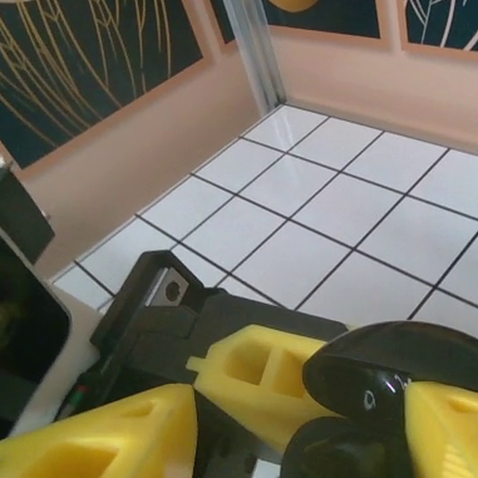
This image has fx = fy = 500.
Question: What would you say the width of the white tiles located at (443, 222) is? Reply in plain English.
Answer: roughly 9.0 centimeters

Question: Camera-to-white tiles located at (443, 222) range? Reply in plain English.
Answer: 53.4 centimeters or so.

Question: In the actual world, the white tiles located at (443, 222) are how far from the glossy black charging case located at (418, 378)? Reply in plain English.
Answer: About 46.8 centimeters.

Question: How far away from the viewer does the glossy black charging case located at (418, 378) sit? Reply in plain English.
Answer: Around 8.8 centimeters.

